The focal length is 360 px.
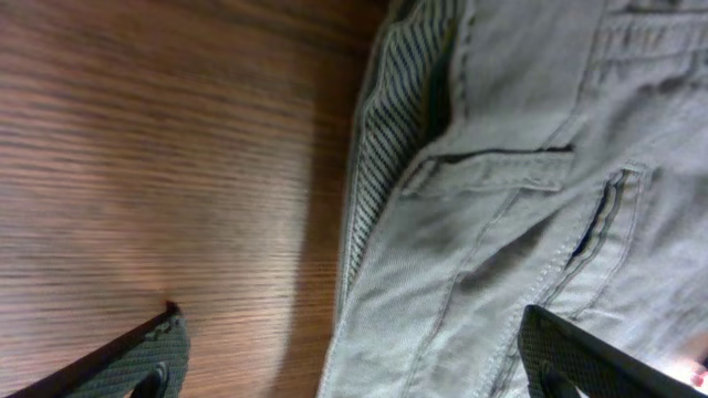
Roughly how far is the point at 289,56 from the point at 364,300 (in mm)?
80

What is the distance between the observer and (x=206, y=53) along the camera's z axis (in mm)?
73

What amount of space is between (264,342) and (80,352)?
49 millimetres

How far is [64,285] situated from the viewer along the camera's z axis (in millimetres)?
83

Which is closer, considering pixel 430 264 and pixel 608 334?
pixel 430 264

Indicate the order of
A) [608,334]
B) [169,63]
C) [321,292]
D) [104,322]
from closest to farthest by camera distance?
1. [169,63]
2. [104,322]
3. [321,292]
4. [608,334]

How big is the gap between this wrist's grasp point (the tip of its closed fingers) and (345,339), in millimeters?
36

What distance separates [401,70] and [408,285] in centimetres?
7.1

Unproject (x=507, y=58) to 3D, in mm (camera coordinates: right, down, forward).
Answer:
(43, -41, 102)

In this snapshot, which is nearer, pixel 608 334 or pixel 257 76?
pixel 257 76

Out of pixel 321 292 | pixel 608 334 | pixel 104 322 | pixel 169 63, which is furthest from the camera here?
pixel 608 334

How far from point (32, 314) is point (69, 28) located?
0.214ft

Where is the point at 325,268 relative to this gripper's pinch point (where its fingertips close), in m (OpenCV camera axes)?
(-0.009, -0.012, 0.018)

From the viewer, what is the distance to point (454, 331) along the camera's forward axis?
149mm

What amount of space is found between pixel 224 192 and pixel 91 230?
2.9cm

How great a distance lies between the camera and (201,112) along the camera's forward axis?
0.254 feet

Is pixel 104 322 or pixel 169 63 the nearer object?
pixel 169 63

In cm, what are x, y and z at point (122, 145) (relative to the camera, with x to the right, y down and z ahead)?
(-4.9, -1.1, 7.4)

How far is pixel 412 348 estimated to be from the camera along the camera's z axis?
143mm

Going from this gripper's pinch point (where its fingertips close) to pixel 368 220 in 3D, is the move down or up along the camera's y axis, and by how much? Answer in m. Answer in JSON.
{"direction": "up", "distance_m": 0.027}

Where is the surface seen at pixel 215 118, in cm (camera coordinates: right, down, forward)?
(-3.1, -1.8, 7.9)

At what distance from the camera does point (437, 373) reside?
0.527 ft

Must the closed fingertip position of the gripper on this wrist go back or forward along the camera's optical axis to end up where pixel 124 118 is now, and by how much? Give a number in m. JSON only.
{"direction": "back", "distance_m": 0.023}

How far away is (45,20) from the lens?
0.061 meters

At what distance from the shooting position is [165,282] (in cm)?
9.2

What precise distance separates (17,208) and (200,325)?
0.053 meters

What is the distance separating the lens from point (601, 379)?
65 mm
